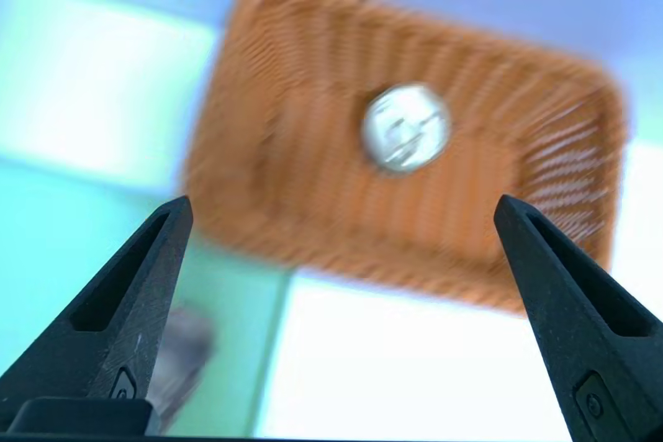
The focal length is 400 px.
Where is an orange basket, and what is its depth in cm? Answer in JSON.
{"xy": [300, 203], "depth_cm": 34.3}
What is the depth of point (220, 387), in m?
0.323
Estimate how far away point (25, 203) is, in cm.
33.5
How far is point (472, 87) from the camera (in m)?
0.322
